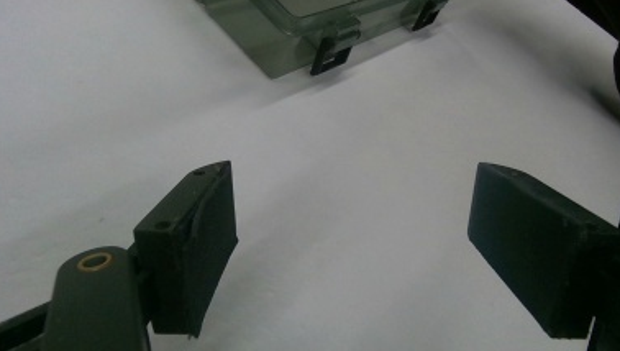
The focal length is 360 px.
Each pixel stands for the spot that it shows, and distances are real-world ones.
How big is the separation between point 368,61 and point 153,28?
0.430ft

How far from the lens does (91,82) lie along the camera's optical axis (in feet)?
0.519

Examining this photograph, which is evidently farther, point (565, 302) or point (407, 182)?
point (407, 182)

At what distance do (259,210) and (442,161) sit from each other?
119mm

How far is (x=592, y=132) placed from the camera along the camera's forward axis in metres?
0.302

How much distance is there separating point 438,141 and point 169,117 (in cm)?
15.5

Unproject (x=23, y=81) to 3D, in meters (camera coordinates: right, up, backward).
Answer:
(-0.117, 0.039, -0.148)

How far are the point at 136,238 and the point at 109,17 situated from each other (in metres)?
0.163

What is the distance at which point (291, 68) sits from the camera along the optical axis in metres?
0.198

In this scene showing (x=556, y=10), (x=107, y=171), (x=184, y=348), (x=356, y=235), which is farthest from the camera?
(x=556, y=10)

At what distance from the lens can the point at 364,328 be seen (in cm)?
14.2

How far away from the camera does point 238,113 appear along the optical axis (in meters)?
0.178

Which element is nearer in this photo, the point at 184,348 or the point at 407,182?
the point at 184,348

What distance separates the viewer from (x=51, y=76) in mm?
153

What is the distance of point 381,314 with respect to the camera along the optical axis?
14.8 cm

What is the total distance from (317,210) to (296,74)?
0.284 ft

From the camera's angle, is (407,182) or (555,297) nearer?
(555,297)

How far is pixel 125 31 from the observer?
0.180 meters

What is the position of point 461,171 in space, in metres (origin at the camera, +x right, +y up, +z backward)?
(0.092, 0.003, -0.214)

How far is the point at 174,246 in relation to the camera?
0.213 feet

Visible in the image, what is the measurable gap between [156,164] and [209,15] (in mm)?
105

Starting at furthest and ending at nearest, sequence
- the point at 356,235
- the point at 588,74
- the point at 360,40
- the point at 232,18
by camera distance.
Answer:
the point at 588,74 > the point at 360,40 > the point at 232,18 > the point at 356,235

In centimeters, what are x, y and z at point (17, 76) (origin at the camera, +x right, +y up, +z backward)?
(-12.0, 4.1, -14.8)
